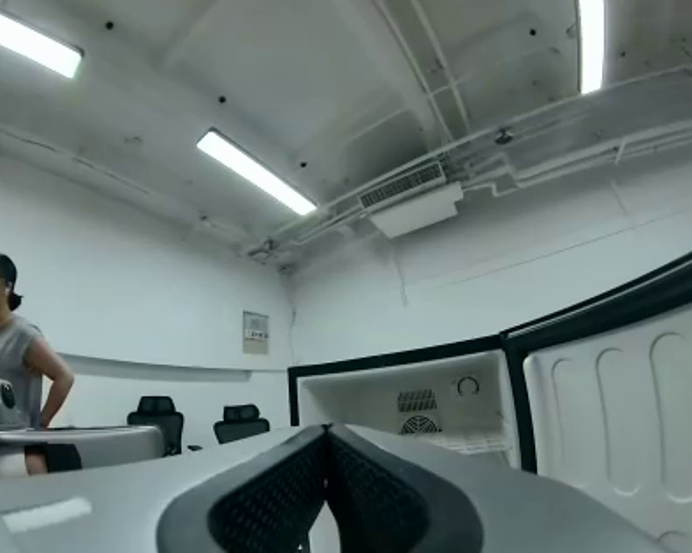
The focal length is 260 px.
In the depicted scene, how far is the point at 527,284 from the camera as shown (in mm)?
2318

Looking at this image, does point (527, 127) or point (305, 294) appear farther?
point (305, 294)

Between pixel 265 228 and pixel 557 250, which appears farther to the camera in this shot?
pixel 265 228

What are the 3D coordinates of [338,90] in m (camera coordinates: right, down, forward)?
(-0.047, -1.547, 1.998)

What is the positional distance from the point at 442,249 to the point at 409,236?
17.40 inches

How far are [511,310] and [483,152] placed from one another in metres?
1.567

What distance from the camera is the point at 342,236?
3.641m

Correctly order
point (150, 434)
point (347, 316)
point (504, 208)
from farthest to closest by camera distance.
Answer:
point (347, 316) → point (504, 208) → point (150, 434)

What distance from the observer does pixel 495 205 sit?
266.9 cm

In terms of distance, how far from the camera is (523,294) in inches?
91.08

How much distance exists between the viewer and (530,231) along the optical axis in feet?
7.908

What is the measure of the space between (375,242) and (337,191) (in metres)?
0.795

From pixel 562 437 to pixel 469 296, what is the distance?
2577mm

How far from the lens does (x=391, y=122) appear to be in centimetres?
233.0

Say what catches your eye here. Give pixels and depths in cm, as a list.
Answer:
- shelf [485,444]: 37.3 cm

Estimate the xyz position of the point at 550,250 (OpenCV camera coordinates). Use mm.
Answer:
(1992, -280, 2264)

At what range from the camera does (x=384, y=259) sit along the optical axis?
3.232 metres

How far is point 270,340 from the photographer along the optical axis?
3.357m
